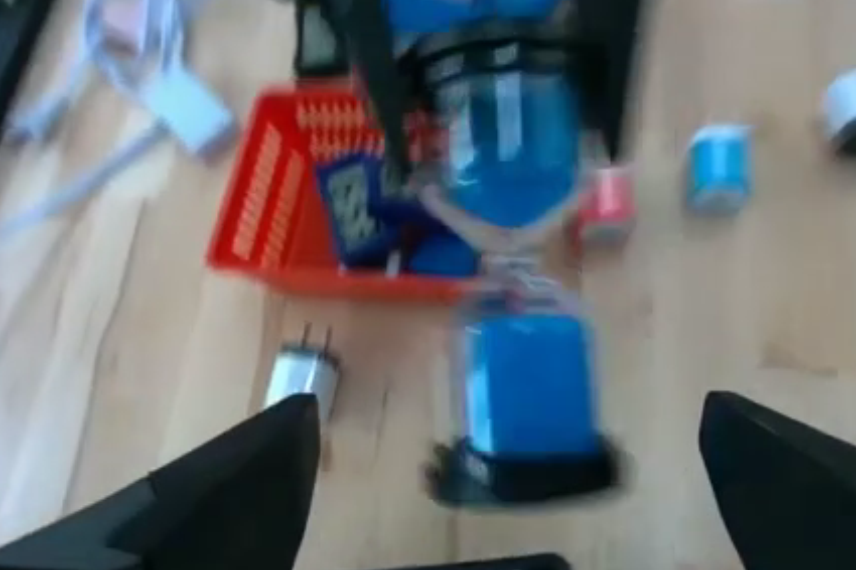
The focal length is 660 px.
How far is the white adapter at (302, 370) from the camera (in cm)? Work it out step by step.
Physical size ≈ 3.3 cm
Edge pixels: (274, 362), (338, 381)
Size in the image = √((338 - 274)² + (381 - 362)²) = 67 px
Depth = focal length × physical size / size in the image = 660 × 3.3 / 67 = 32.5 cm
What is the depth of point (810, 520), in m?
0.078
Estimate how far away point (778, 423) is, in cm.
9.0
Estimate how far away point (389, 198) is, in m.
0.334
